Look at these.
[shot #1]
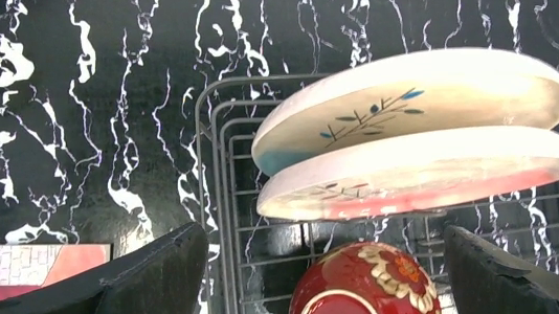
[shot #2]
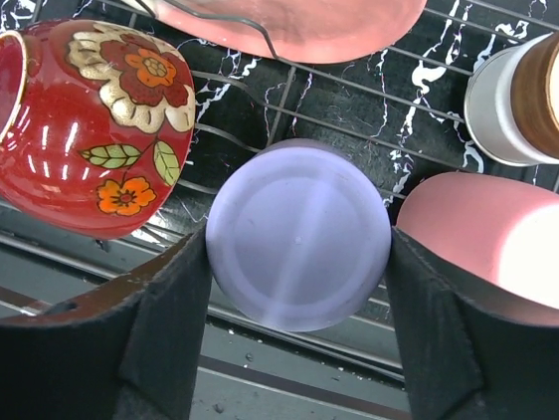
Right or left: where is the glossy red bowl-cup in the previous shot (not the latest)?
Right.
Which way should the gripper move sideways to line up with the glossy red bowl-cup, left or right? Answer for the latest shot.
Left.
